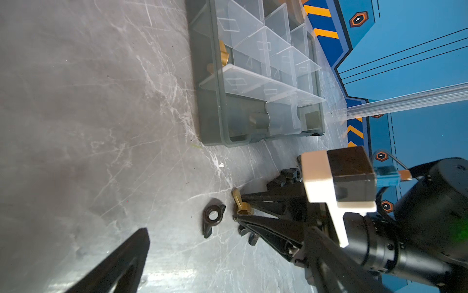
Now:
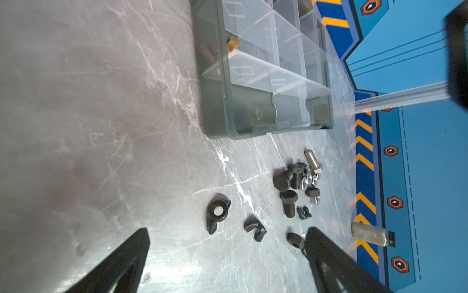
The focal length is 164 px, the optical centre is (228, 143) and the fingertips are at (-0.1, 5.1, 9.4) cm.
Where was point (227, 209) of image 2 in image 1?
[222, 214]
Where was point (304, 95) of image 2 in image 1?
[295, 104]
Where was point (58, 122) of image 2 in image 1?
[62, 131]
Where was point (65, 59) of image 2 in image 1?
[70, 73]
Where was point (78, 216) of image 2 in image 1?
[79, 221]
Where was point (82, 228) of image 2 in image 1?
[82, 232]
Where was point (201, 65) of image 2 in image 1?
[198, 76]
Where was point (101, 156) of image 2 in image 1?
[101, 164]
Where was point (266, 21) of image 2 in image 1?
[258, 35]
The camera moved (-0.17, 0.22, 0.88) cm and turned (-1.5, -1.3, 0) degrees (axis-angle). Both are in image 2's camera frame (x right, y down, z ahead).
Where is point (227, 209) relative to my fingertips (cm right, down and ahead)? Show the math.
Match in image 1: (222, 214)
Lens distortion: small
Corrected for the turn = (222, 214) rotated by (1.5, 1.3, 0) degrees = (226, 209)
Shift in x = 226 - 227 = -1 px, too small to triangulate
Depth by eye ~ 17.4 cm
Right of the camera ~ 0.0 cm
Down from the camera ~ 6.6 cm
From the fingertips = (right, down, depth) - fingertips = (0.0, 6.6, 17.4) - (-0.1, 5.1, 9.4) = (0.1, 1.5, 8.0) cm
Between the fingers? no
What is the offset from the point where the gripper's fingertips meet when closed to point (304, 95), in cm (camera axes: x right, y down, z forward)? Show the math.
Match in image 1: (295, 104)
Lens distortion: small
Corrected for the turn = (295, 104) rotated by (1.5, 1.3, 0) degrees = (300, 99)
Shift in x = 300 - 304 = -4 px, too small to triangulate
Depth by eye ~ 23.5 cm
Right of the camera ~ 10.9 cm
Down from the camera ~ -6.4 cm
From the fingertips = (right, down, depth) - fingertips = (10.9, -6.4, 23.5) - (-0.1, 5.1, 9.4) = (11.0, -11.5, 14.1) cm
Between the fingers? no
